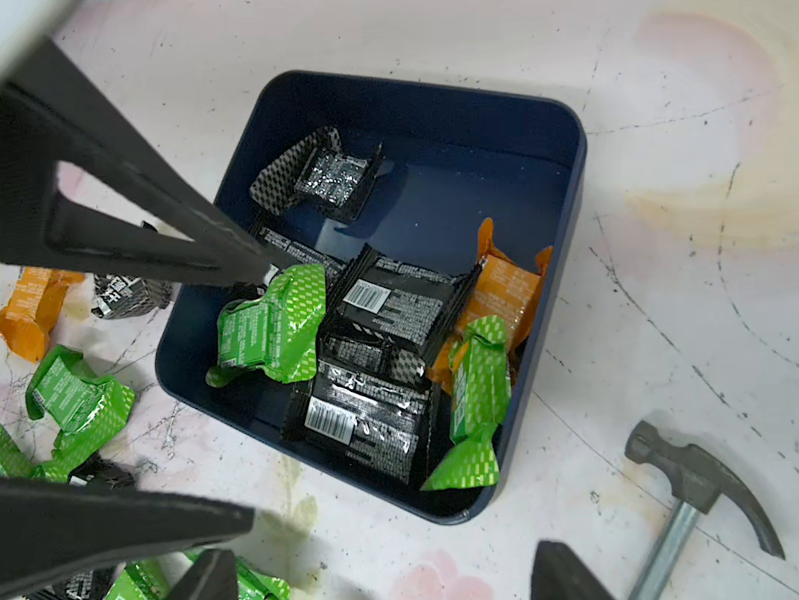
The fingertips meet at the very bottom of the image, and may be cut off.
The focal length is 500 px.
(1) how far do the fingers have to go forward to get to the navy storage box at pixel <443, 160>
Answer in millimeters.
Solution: roughly 247mm
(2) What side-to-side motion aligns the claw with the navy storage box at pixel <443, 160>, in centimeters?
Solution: 3.7cm right
